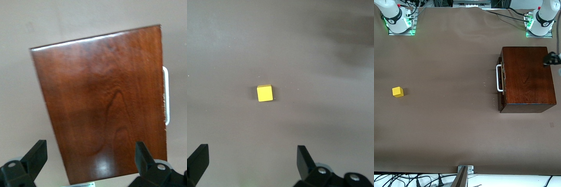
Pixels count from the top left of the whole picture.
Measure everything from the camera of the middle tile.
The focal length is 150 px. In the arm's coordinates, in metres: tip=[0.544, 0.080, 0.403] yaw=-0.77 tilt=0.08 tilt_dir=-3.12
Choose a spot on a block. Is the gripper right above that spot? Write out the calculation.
Block: pixel (265, 93)
Going straight down, the gripper lands at: (265, 93)
Offset right in the picture ≈ -0.001 m
Offset up in the picture ≈ 0.001 m
Picture right, in the arm's axes = (cos(yaw), sin(yaw)) = (cos(-0.77), sin(-0.77)) = (0.718, -0.696)
Picture up, in the arm's axes = (-sin(yaw), cos(yaw)) = (0.696, 0.718)
Move = offset right × picture right + offset up × picture up = -0.001 × (0.718, -0.696) + 0.001 × (0.696, 0.718) = (0.000, 0.001) m
Goal = tip + move = (0.544, 0.080) + (0.000, 0.001) = (0.544, 0.081) m
Length of the move = √(0.000² + 0.001²) = 0.001 m
Lined up (within 0.02 m)? 0.001 < 0.02, so yes
